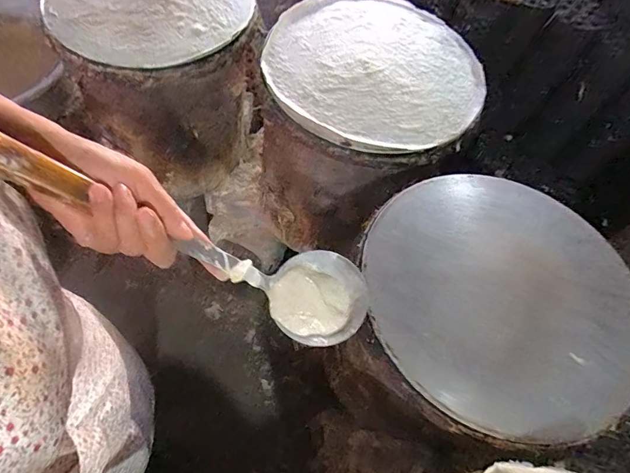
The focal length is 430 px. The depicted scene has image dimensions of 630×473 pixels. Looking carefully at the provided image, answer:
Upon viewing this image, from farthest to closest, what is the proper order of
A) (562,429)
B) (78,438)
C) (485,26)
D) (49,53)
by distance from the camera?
(49,53)
(485,26)
(562,429)
(78,438)

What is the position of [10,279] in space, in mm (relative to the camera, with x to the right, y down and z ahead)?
(-197, 28, 254)

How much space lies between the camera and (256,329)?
4.707 ft

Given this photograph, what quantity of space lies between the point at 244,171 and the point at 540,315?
0.790m

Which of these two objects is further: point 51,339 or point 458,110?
point 458,110

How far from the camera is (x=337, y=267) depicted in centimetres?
45.0

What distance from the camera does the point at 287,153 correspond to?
824mm

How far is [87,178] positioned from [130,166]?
0.111ft

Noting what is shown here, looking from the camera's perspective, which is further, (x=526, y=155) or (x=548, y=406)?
(x=526, y=155)

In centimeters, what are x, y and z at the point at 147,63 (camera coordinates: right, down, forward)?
(-30.1, -30.5, 76.5)

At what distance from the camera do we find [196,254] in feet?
1.227

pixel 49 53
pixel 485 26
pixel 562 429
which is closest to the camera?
pixel 562 429

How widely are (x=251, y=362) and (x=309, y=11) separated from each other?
102.8 cm

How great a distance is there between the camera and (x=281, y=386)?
53.78 inches

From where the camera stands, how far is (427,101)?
807 millimetres

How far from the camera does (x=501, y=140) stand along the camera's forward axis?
1166 mm

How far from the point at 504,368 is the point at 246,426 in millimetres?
994

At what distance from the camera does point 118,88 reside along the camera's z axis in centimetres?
77.7

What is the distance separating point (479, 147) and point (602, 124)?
0.839 ft

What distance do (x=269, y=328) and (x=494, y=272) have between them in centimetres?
93.5

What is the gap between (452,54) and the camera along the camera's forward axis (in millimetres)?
889

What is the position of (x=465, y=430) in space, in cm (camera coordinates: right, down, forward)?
(18.4, 24.2, 53.7)

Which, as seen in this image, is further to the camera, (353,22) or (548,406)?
(353,22)
